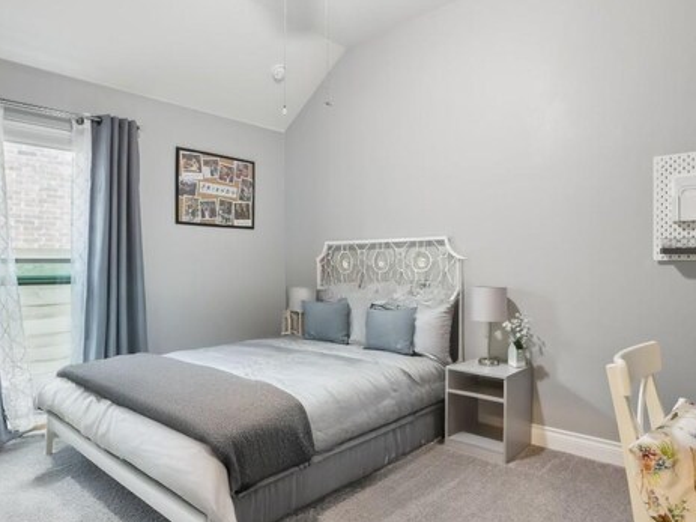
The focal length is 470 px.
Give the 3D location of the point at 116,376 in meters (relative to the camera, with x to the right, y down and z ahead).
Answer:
(-1.23, 0.62, 2.53)

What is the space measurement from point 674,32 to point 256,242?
3578 millimetres

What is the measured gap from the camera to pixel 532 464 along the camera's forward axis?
279 centimetres

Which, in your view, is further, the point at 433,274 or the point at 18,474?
the point at 433,274

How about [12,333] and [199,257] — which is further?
[199,257]

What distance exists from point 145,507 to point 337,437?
100 cm

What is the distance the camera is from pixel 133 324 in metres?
3.71

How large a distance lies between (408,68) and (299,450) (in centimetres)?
302

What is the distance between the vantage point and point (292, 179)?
4852 millimetres

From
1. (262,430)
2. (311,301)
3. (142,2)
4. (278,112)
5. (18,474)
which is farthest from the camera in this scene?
(278,112)

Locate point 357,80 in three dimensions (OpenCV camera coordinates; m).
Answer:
(0.08, -1.59, 4.21)

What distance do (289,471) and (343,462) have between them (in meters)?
0.38

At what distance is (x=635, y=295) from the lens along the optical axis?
2703 mm

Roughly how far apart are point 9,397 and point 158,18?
9.21ft

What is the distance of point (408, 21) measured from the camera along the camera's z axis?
3814 mm

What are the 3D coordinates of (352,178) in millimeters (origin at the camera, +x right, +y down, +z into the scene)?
(43, -740, 4258)

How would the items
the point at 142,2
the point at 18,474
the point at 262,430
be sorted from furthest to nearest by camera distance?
the point at 142,2 → the point at 18,474 → the point at 262,430

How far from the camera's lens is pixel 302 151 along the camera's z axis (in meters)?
4.75

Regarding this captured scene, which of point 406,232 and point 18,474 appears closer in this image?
point 18,474

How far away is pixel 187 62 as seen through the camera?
383cm

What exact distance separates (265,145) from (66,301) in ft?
7.46

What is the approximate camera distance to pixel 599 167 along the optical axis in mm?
2844

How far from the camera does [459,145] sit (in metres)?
3.49
